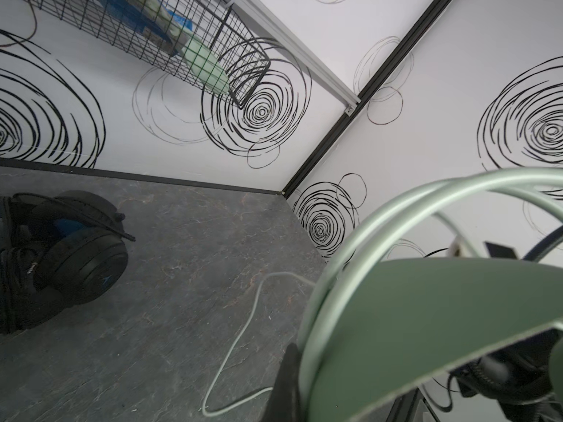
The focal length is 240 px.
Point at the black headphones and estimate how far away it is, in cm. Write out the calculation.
Position in the image: (43, 282)
Opposite edges: (33, 193), (51, 317)
Size in the image = √((51 − 33)² + (317 − 193)²) = 125 px
Actual size ≈ 16.5 cm
Distance = focal length × actual size ÷ size in the image = 240 × 16.5 ÷ 125 = 31.7 cm
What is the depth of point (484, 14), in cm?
66.0
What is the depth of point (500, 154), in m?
0.635
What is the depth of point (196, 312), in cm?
45.2
